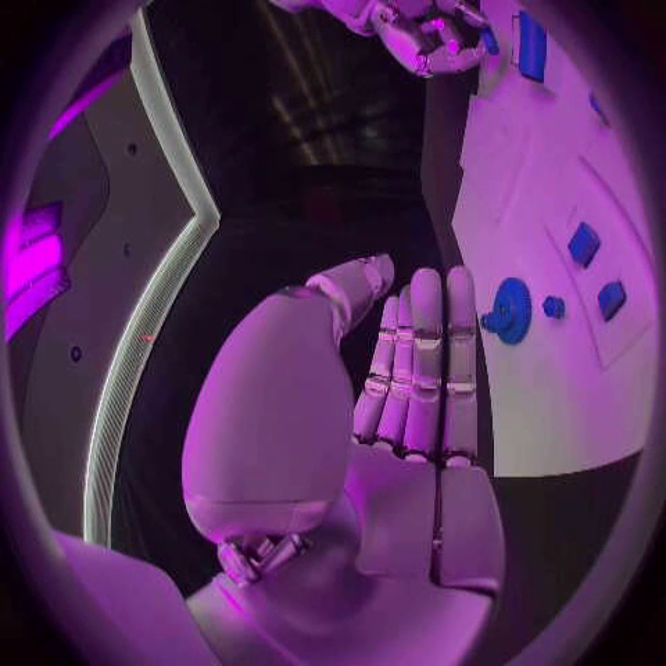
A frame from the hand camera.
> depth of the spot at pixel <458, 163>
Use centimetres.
about 26.2 centimetres
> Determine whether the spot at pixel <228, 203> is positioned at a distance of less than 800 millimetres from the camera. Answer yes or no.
no
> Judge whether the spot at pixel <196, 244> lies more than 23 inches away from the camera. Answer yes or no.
yes
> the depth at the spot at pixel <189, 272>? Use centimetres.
about 111.2 centimetres
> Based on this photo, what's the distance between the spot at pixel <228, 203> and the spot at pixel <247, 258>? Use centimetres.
about 73.7 centimetres
